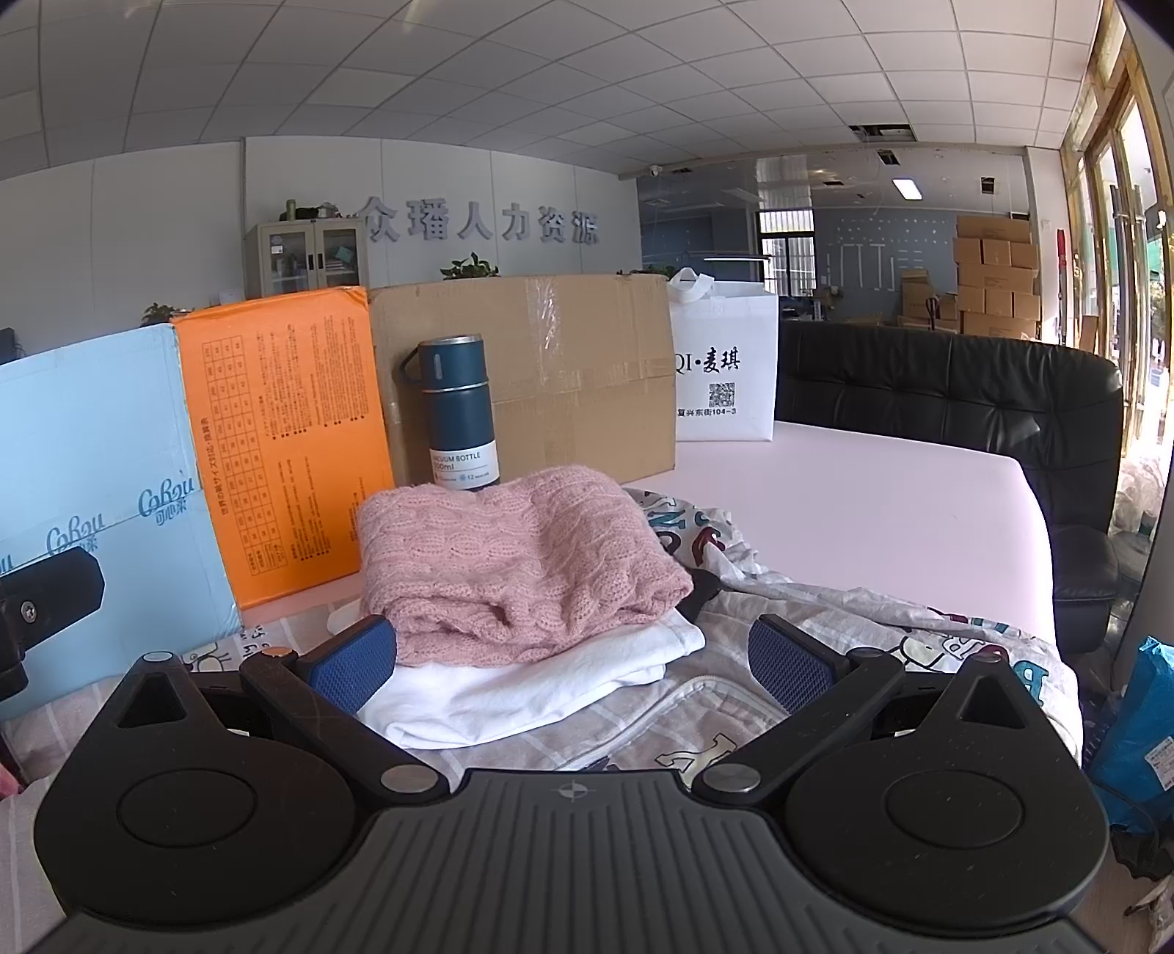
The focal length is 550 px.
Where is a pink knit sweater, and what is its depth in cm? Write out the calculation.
Position in the image: (515, 571)
Edges: (364, 588), (662, 548)
Apparent size = √((662 - 364)² + (588 - 548)²) = 301 px
Real size ≈ 19.3 cm
Distance from the camera = focal length × real size / apparent size = 550 × 19.3 / 301 = 35.3 cm
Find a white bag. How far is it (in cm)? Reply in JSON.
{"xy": [723, 323], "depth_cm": 79.9}
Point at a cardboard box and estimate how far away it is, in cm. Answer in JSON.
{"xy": [580, 359], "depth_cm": 65.4}
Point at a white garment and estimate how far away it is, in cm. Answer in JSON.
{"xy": [434, 704], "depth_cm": 29.3}
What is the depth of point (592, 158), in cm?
493.8
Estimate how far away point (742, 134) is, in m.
4.09
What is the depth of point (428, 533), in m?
0.34
